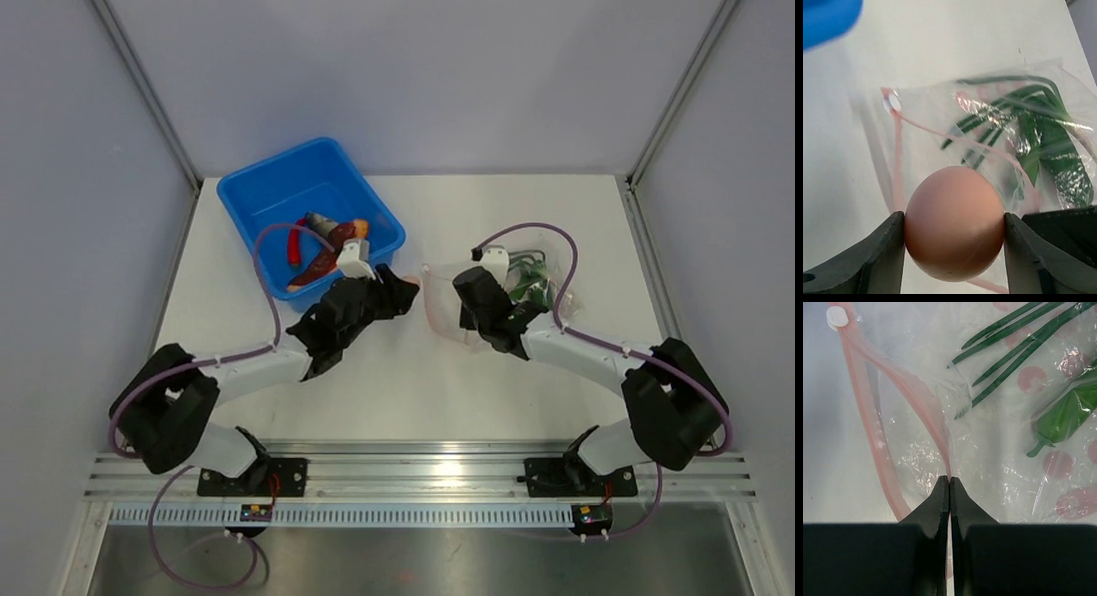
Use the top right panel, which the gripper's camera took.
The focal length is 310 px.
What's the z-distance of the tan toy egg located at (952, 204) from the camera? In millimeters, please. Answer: 129mm
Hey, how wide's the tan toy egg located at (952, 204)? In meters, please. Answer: 0.043m
